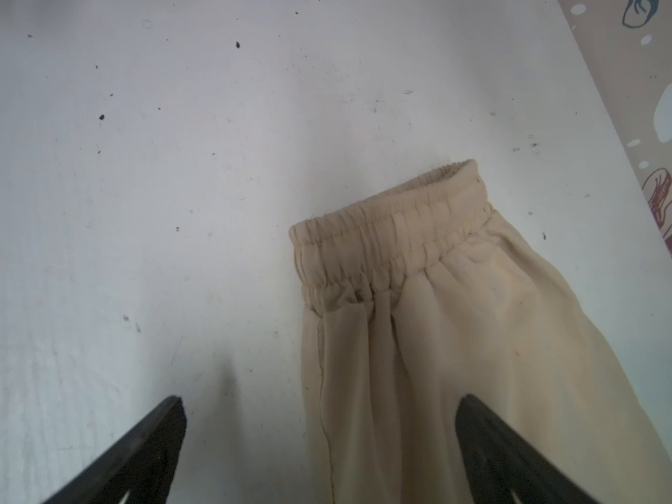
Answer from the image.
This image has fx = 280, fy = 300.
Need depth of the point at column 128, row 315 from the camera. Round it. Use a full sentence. The distance from the camera to the point at column 128, row 315 comes out to 12cm.
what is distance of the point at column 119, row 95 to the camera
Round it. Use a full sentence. The image puts the point at column 119, row 95 at a depth of 14cm.
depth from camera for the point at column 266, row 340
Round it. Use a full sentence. The distance from the camera to the point at column 266, row 340 comes out to 14cm.
